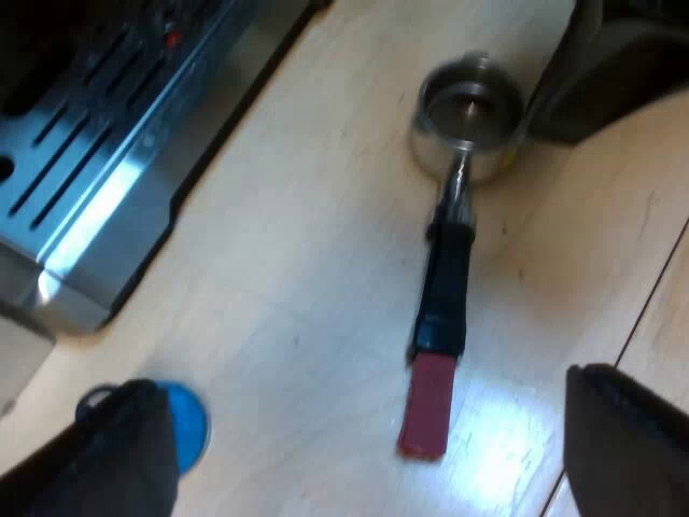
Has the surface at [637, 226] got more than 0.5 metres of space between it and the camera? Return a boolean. False
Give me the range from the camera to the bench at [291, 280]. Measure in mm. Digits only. 364
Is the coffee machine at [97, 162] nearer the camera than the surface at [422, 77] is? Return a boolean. True
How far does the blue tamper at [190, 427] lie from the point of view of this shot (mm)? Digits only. 325
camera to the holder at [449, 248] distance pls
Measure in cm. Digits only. 33.8
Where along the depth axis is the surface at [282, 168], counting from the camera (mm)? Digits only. 390
